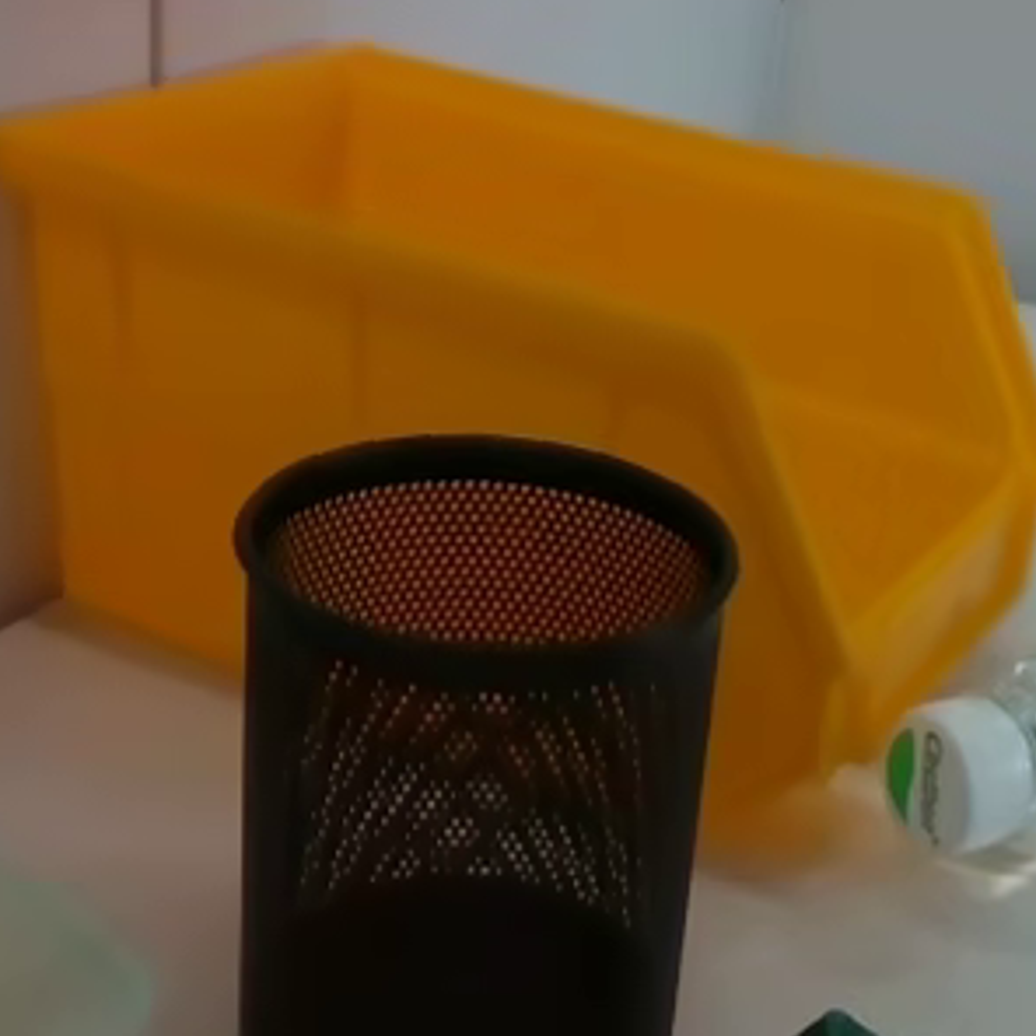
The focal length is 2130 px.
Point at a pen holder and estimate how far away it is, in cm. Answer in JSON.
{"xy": [484, 614], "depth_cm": 39.5}
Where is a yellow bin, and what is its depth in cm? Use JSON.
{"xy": [306, 253], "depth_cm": 43.5}
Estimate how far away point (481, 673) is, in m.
0.322
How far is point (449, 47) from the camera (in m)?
0.630
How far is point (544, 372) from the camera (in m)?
0.424
